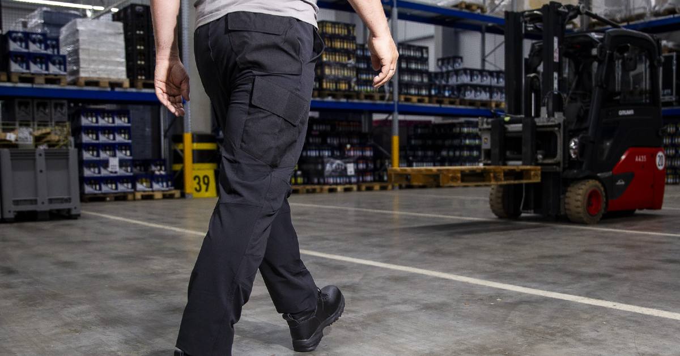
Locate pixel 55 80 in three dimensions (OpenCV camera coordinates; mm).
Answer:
(-4575, -1565, 10531)

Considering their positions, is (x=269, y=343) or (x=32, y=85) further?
(x=32, y=85)

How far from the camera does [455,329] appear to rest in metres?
2.70

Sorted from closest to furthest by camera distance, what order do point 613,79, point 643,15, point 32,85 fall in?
point 613,79, point 32,85, point 643,15

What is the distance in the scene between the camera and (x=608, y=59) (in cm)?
690

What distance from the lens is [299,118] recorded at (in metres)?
1.81

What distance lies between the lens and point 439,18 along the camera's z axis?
51.4 ft

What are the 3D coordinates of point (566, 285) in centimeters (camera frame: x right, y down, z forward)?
(125, 59, 359)

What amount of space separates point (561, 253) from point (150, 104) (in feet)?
31.8

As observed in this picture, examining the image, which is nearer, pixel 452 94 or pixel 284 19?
pixel 284 19

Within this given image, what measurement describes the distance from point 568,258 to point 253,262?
11.0 ft

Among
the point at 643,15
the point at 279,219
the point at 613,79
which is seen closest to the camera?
the point at 279,219

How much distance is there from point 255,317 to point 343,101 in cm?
1062

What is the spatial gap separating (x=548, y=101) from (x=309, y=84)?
5.75 m

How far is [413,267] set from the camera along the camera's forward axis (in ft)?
13.9

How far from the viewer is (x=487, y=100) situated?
15.5 meters

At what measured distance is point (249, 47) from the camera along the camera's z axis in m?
1.74

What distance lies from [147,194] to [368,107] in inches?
193

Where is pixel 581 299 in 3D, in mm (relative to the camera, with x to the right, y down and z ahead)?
(1200, 602, 3256)

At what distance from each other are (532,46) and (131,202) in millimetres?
6923

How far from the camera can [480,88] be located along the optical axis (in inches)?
606

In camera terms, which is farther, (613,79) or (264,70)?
(613,79)

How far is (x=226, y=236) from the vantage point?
5.64 ft
